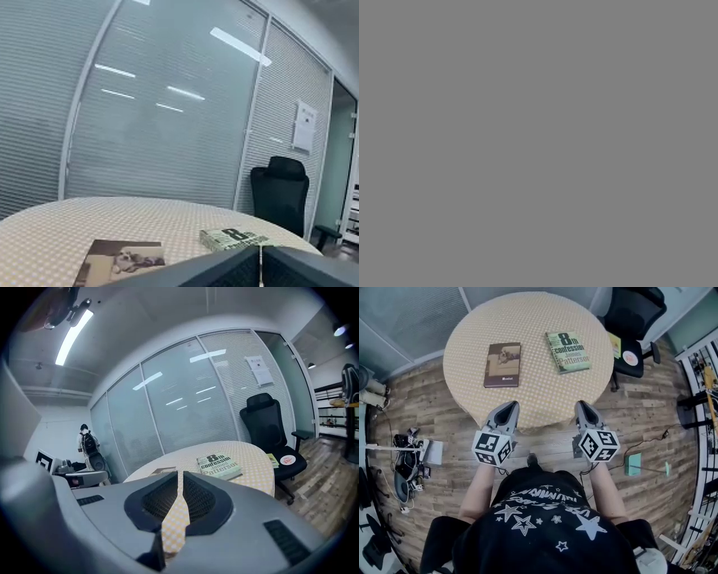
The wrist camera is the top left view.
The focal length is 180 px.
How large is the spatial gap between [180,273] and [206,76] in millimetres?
1228

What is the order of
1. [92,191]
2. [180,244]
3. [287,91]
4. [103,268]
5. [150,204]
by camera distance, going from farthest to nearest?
[287,91], [92,191], [150,204], [180,244], [103,268]

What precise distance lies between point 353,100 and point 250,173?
2.325m

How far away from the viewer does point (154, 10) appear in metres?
1.093

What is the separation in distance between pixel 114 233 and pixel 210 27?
1321 mm

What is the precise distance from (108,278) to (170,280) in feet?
0.980

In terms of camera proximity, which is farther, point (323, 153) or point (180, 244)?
point (323, 153)

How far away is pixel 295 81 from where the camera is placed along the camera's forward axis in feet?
4.569

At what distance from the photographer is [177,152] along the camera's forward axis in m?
1.131

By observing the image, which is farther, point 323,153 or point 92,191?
point 323,153

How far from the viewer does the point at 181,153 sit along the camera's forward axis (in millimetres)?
1137

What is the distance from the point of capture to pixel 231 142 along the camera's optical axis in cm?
122.2

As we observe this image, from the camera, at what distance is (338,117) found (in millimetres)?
1987

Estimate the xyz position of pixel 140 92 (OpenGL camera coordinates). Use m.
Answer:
(-0.231, 0.286, -1.083)

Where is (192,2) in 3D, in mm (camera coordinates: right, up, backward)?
(14, 992, -1151)

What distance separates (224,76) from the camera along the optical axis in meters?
1.213

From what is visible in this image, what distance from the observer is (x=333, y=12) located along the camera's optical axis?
143.7 centimetres

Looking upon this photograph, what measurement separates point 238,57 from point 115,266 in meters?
1.385

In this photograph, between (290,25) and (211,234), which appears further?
(290,25)

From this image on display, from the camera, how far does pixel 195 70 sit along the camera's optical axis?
1.161m

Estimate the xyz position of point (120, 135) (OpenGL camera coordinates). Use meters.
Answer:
(-0.329, 0.044, -1.057)

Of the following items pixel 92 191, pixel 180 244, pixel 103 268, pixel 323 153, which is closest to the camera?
pixel 103 268

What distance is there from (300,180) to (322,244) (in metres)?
0.525
